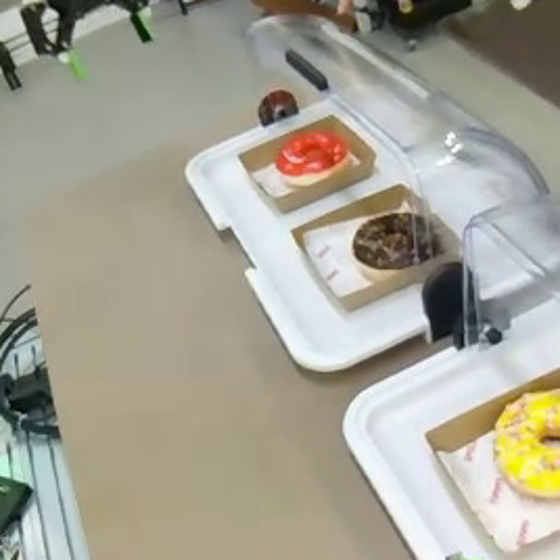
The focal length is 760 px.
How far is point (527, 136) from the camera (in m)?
2.226
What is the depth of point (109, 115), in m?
3.205
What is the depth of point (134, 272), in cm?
91.7
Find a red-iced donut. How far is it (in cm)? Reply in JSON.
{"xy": [314, 149], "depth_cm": 90.6}
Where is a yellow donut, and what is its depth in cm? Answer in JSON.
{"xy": [552, 439], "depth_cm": 54.7}
